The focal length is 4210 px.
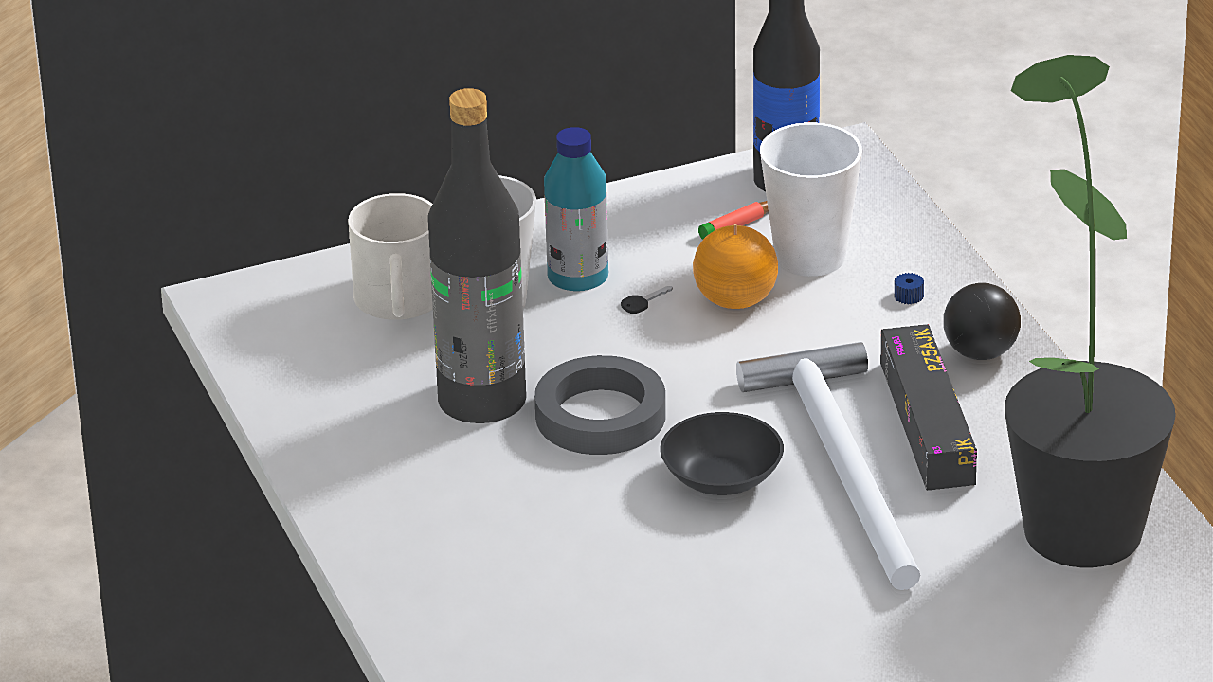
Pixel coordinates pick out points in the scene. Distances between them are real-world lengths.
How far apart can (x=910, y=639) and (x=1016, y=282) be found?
2082 mm

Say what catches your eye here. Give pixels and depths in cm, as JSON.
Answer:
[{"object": "bowl", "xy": [721, 452], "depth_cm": 352.8}, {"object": "bottle", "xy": [576, 214], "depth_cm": 369.0}]

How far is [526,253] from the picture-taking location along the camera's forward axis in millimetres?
3674

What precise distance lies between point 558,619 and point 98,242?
0.941m

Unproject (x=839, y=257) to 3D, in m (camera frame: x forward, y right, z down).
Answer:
(3.747, 0.207, -0.075)

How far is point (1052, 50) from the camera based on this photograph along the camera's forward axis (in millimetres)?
5830

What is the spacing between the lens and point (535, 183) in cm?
427.7

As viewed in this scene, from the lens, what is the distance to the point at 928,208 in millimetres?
3833

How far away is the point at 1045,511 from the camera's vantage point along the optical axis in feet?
11.057

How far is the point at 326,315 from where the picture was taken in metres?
3.713

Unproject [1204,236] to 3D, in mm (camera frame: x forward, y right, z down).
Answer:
(4126, 586, -103)

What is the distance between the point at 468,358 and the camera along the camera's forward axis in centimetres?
353.9

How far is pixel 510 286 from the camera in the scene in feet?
11.524

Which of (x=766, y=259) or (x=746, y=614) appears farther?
(x=766, y=259)

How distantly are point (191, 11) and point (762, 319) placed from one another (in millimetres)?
687

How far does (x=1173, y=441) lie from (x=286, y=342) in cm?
106.8

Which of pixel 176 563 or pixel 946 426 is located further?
pixel 176 563

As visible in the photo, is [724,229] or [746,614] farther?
[724,229]
